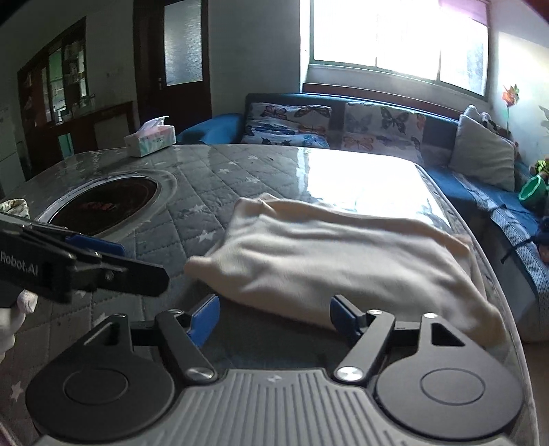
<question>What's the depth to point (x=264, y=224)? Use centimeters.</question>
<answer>Around 26.9cm.</answer>
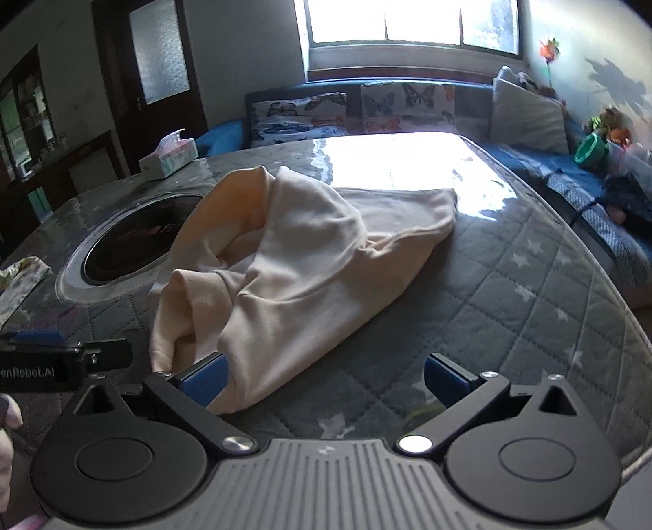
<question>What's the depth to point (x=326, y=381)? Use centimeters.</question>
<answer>Around 19.3cm.</answer>
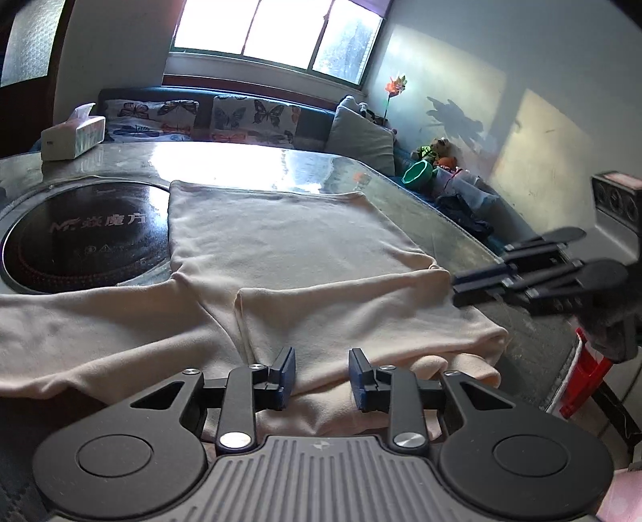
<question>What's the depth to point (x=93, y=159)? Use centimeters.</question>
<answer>Around 35.4cm.</answer>
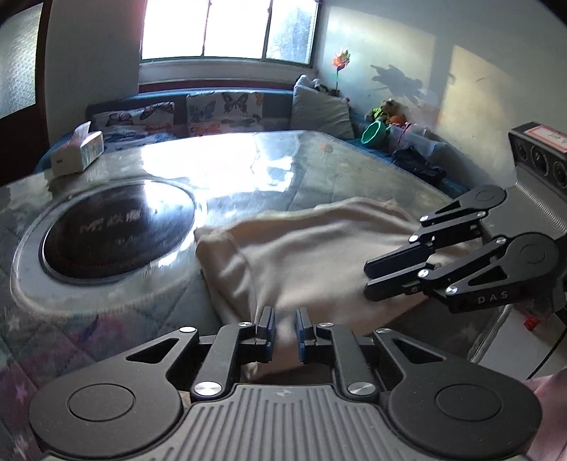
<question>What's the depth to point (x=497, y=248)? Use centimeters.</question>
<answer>Around 13.5cm.</answer>
